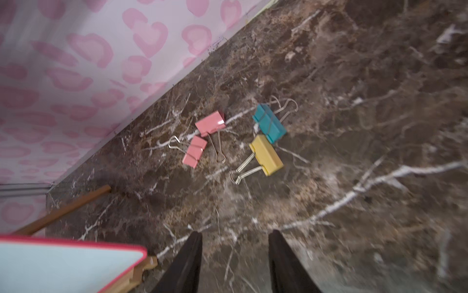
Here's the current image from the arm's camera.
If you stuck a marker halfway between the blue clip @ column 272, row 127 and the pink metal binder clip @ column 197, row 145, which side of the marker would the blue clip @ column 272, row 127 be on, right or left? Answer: right
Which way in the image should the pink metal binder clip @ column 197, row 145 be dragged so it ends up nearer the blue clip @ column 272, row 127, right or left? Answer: right
